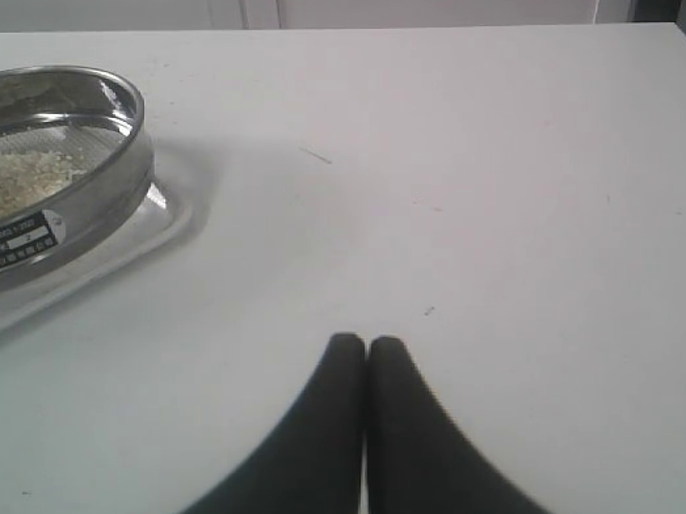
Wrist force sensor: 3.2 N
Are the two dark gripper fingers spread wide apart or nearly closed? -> The two gripper fingers are nearly closed, with only a thin gap between them.
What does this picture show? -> A dark two-fingered gripper points over a mostly bare white table, with a round metal sieve holding pale grains on a tray at the left.
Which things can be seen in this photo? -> Metal sieve, pale grains, tray, white table, gripper fingers
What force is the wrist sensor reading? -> 3.2 N
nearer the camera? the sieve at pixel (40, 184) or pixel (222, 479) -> Pixel (222, 479)
